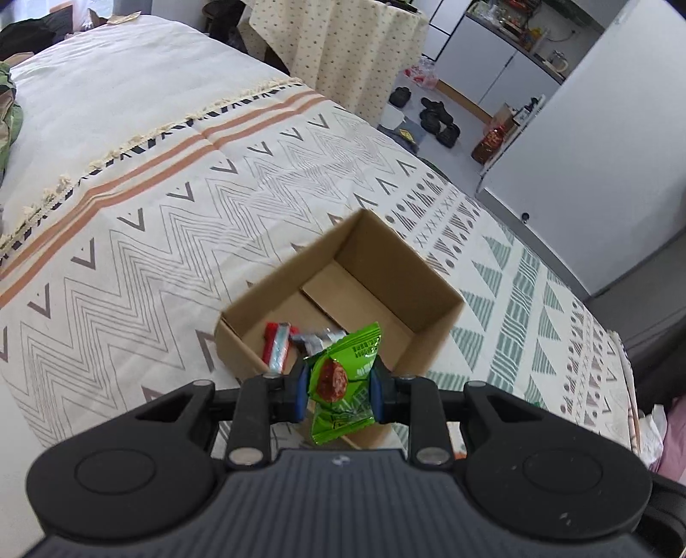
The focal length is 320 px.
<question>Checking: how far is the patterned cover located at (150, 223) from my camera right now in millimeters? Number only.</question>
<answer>342</answer>
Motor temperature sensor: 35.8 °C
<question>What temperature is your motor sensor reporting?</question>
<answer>My motor sensor is reporting 35.8 °C.</answer>
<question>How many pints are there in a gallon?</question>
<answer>Eight pints</answer>
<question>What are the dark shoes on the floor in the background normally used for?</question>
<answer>Wearing on the feet</answer>
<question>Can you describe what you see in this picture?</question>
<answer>A black gripper holds a shiny green packet above an open cardboard box on a patterned cloth, with shoes and a kitchen area in the background.</answer>
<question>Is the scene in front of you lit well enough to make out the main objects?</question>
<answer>Yes, the scene is bright enough to see the main objects clearly.</answer>
